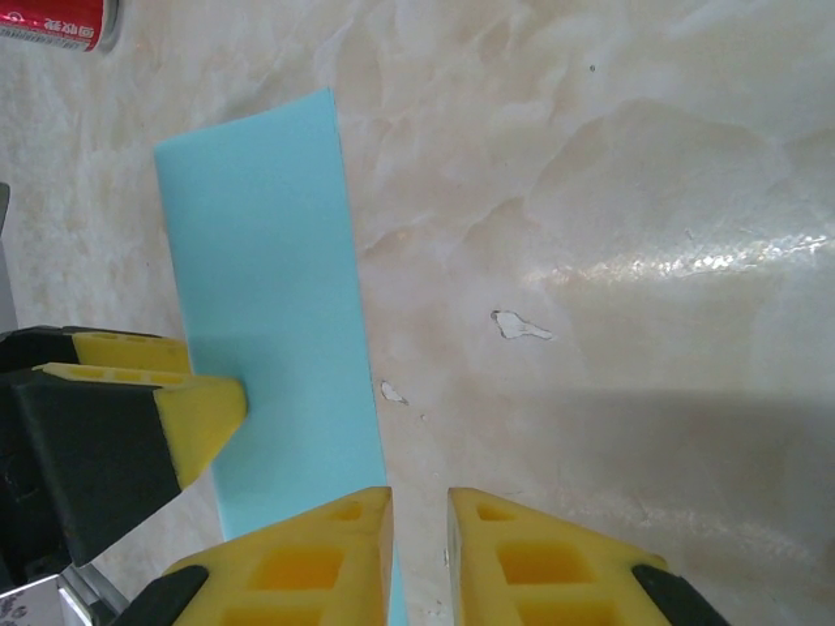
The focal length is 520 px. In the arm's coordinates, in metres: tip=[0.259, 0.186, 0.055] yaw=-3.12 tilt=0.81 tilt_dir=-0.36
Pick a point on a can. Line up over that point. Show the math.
Can: at (71, 25)
Where the gripper would land: (550, 439)
Offset right in the image ≈ -0.256 m
Offset up in the image ≈ 0.151 m
Image right, in the arm's axes = (cos(yaw), sin(yaw)) = (cos(-3.12), sin(-3.12)) = (-1.000, -0.022)
Image up, in the arm's axes = (-sin(yaw), cos(yaw)) = (0.022, -1.000)
Move = offset right · image right + offset up · image up = -0.256 · (-1.000, -0.022) + 0.151 · (0.022, -1.000) = (0.259, -0.145) m
New position = tip + move = (0.259, 0.186) + (0.259, -0.145) = (0.518, 0.041) m
Distance to move = √(0.259² + (-0.145)²) = 0.297 m
Lined up before the move (within 0.02 m)? 0.297 ≥ 0.02, so no
